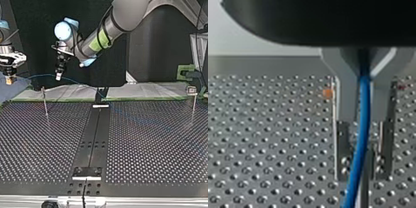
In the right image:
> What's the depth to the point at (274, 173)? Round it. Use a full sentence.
Judging by eye, the point at (274, 173) is 47cm from the camera.
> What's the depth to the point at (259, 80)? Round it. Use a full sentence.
Judging by eye, the point at (259, 80) is 64cm from the camera.
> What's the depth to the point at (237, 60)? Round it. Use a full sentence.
Judging by eye, the point at (237, 60) is 69cm from the camera.
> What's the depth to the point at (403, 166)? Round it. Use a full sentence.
Judging by eye, the point at (403, 166) is 47cm from the camera.
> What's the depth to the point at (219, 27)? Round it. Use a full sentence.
Judging by eye, the point at (219, 27) is 116cm from the camera.
